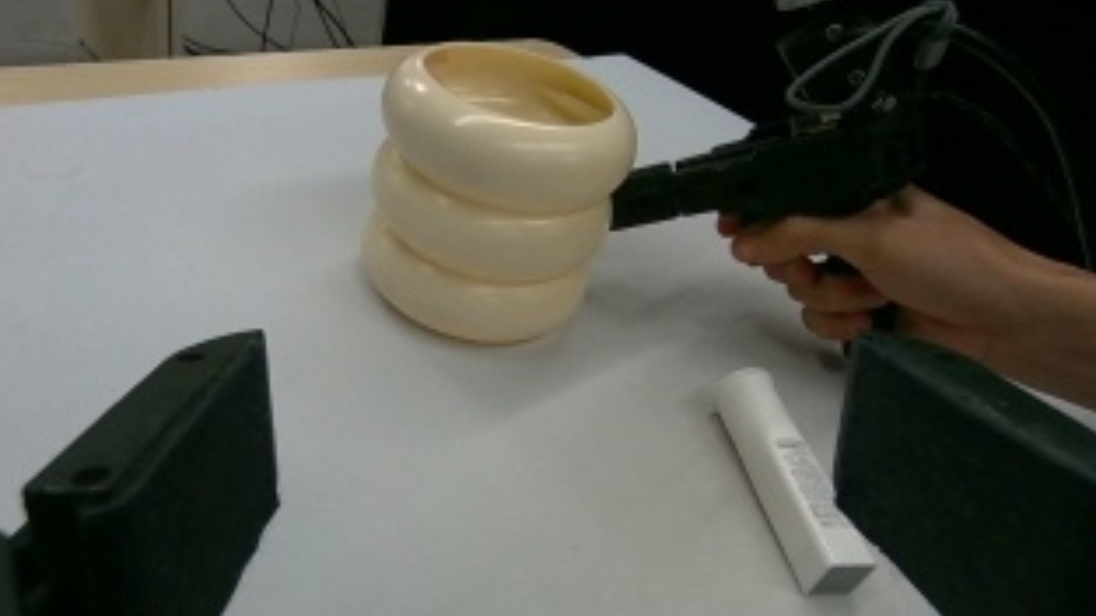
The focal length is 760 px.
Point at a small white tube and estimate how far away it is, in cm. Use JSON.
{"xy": [828, 554], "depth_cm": 24.7}
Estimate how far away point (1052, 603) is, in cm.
7.2
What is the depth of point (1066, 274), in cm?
30.4
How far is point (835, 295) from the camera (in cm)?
33.9
